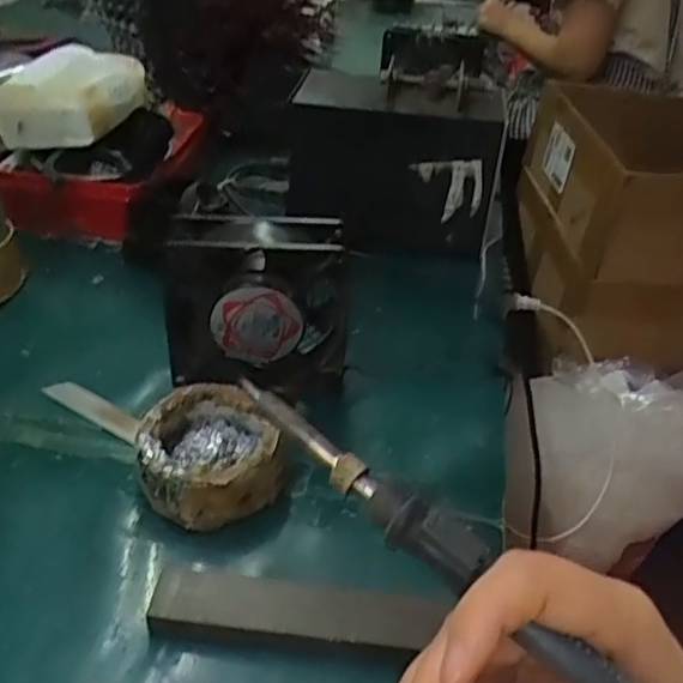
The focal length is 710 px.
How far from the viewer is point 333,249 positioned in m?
0.439

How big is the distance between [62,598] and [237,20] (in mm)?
629

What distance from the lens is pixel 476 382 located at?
541 mm

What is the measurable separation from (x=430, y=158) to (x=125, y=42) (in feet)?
1.711

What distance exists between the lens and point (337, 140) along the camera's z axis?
25.07 inches

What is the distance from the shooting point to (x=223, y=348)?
1.576 feet

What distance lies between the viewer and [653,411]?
78.1 centimetres

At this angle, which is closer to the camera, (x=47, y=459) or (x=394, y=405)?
(x=47, y=459)

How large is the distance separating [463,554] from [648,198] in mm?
733

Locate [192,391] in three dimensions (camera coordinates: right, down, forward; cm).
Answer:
(-9.3, 3.1, 44.4)

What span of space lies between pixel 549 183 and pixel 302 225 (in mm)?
669

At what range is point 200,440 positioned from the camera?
42.5cm

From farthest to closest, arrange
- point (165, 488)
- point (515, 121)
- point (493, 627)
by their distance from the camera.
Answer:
point (515, 121), point (165, 488), point (493, 627)

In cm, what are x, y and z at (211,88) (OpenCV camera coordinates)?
(-14.7, -28.6, 80.3)

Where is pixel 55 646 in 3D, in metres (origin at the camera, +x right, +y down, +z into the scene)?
(-0.140, 0.150, 0.349)

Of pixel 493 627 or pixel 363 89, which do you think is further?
pixel 363 89

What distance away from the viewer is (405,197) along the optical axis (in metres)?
0.652

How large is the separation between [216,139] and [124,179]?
0.855 ft

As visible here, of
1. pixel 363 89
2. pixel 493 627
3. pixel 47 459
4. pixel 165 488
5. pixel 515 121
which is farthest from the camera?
pixel 515 121

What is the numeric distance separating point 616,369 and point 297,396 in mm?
508

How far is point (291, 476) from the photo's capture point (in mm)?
449

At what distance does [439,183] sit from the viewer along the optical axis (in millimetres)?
627

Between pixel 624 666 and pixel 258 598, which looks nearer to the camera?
pixel 624 666
